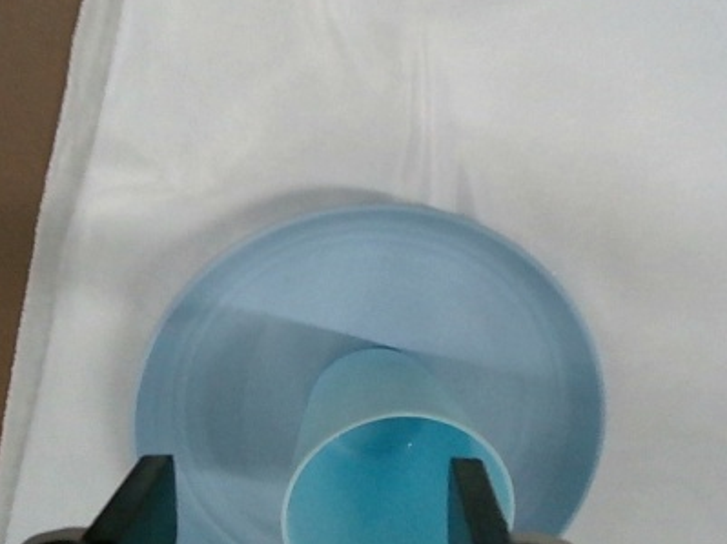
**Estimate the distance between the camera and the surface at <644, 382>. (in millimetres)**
320 millimetres

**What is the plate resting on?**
A white cloth

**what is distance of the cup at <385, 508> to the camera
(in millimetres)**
277 millimetres

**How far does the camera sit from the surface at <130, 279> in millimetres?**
287 millimetres

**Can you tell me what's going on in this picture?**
Two dark gripper fingers reach in from the bottom edge over a blue cup and a round blue plate on a white cloth.

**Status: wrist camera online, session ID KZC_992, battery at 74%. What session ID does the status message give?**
The session ID is KZC_992.

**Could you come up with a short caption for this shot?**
A blue cup and matching plate within a gripper's reach.

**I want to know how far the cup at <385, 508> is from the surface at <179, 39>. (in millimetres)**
197 millimetres

